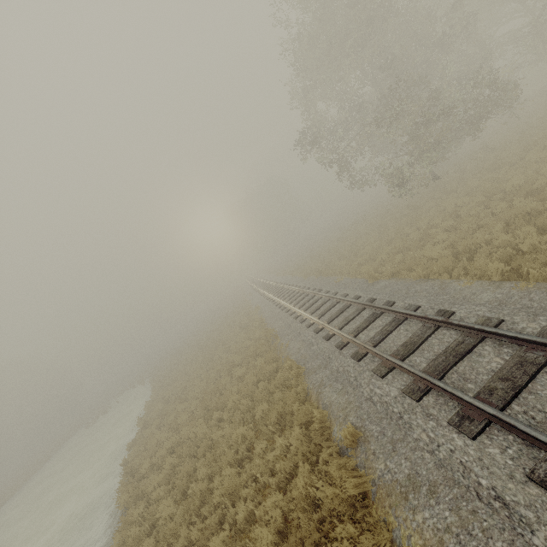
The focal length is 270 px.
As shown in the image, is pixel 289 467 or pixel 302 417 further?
pixel 302 417

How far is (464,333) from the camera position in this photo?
5.93 meters

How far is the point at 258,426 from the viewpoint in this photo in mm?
9125

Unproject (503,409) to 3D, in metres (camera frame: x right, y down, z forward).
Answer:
(3.50, 2.07, 4.16)

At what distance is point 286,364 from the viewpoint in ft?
35.0

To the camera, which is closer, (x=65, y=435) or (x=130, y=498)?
(x=130, y=498)

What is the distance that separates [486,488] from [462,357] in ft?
7.93

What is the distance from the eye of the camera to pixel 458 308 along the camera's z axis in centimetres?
691

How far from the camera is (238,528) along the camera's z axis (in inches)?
245

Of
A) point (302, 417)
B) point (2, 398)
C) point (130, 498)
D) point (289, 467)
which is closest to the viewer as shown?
point (289, 467)

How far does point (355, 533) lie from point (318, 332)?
7.28 m

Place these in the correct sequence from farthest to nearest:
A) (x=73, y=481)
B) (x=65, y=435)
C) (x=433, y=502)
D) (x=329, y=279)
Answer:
(x=65, y=435), (x=73, y=481), (x=329, y=279), (x=433, y=502)

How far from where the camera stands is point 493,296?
667cm

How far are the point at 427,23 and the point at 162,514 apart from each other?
30.1m

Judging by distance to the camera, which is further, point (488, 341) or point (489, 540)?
point (488, 341)

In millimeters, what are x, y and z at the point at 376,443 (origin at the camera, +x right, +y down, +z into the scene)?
(2002, 3298, 5316)

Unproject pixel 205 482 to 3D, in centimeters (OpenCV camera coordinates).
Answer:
(-208, 639, 836)

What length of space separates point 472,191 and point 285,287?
49.2ft
